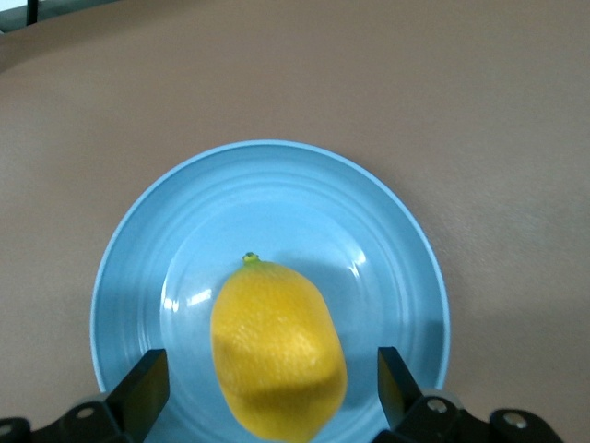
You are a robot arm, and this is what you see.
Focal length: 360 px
how far to strafe and how far to raise or lower to aim at the blue plate at x=289, y=202
Give it in mm. Roughly is fine.
Answer:
right: 7, then up: 66
Do you know how far the fingertips are from the lemon at x=279, y=364, in mm? Roughly is fine. Number only.
Answer:
14
tcp to the blue plate at x=289, y=202 along the approach axis, how far
Give it in mm. Roughly is fine. Number only.
Answer:
59
